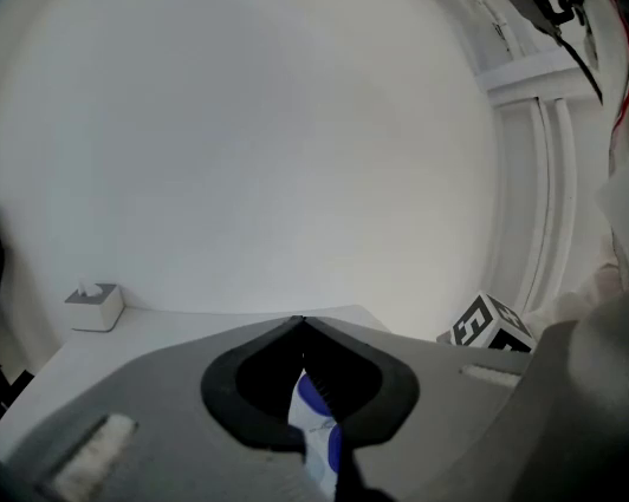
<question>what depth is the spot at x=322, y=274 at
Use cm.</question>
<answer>Around 51.8 centimetres.</answer>
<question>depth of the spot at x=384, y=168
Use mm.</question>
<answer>Around 499 millimetres.</answer>
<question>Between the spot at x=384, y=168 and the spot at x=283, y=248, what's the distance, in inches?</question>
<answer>Around 15.4 inches.</answer>
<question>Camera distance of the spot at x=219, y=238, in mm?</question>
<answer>Around 389 millimetres.</answer>
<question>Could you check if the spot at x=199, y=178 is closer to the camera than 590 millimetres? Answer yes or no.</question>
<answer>Yes.</answer>
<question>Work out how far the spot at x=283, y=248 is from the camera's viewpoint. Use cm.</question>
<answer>Around 45.4 centimetres.</answer>
